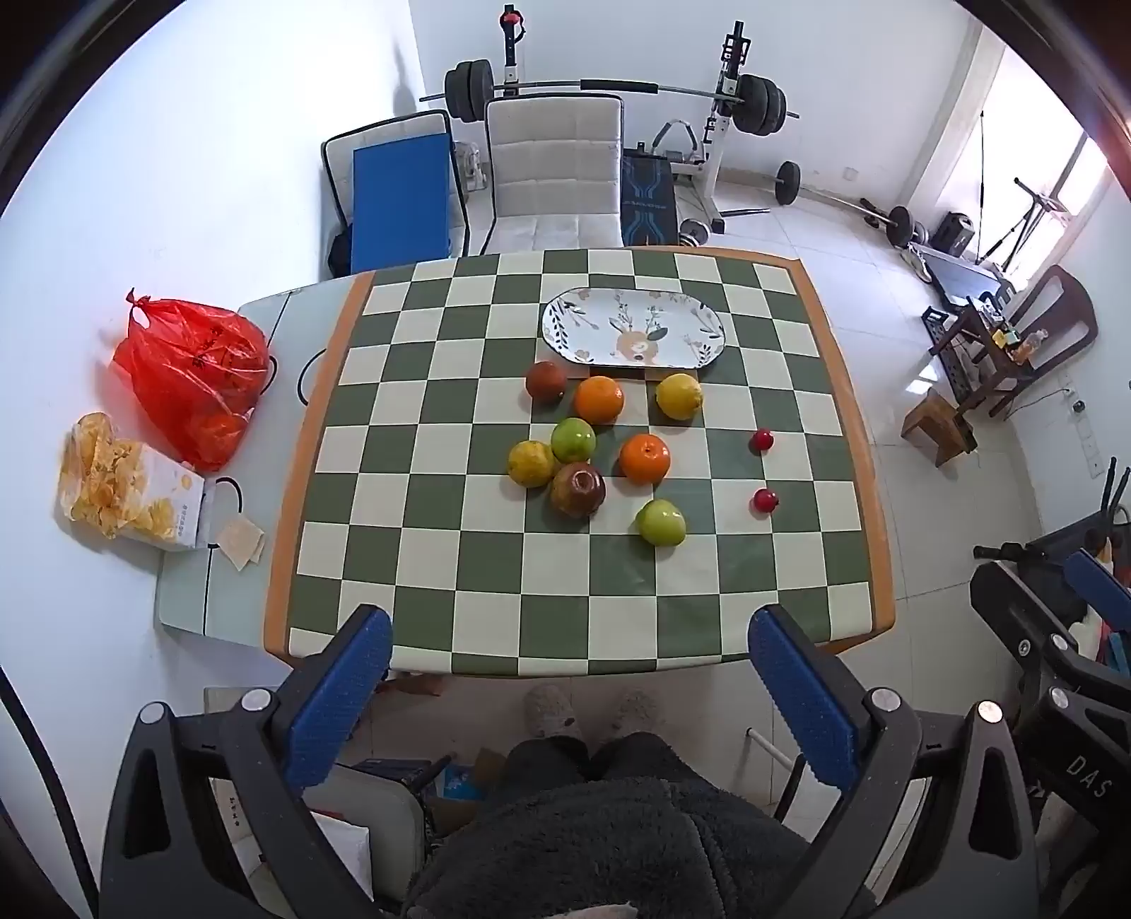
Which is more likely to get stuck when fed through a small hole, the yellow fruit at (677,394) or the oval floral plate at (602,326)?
the oval floral plate
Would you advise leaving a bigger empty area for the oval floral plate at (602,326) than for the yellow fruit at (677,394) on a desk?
yes
